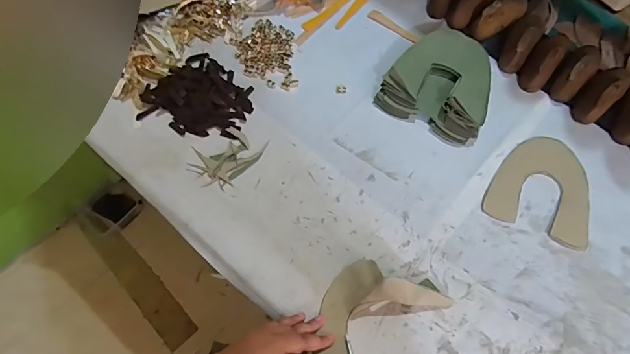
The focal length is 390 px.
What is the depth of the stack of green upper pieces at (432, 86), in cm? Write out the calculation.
Edge pixels: (383, 75), (484, 122)
Actual size ≈ 18.4 cm
Size in the image = sqrt((484 - 383)^2 + (122 - 75)^2) = 111 px
Distance = focal length * actual size / size in the image = 390 * 18.4 / 111 = 64.6 cm
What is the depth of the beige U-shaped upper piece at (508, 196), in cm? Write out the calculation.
Edge pixels: (481, 201), (588, 243)
Actual size ≈ 17.8 cm
Size in the image = sqrt((588 - 481)^2 + (243 - 201)^2) = 115 px
Distance = focal length * actual size / size in the image = 390 * 17.8 / 115 = 60.4 cm
